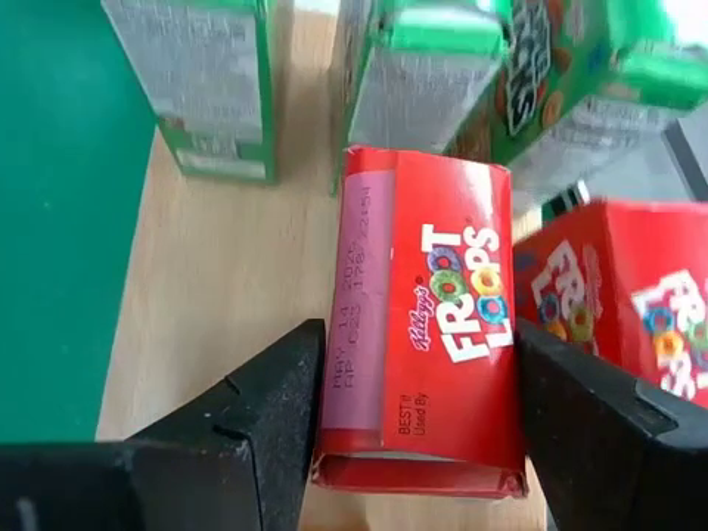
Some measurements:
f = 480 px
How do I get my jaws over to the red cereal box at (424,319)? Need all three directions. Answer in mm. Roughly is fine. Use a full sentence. The fingertips will meet the red cereal box at (424,319) after a gripper-frame move of 2 mm to the left, 14 mm up and 14 mm back.
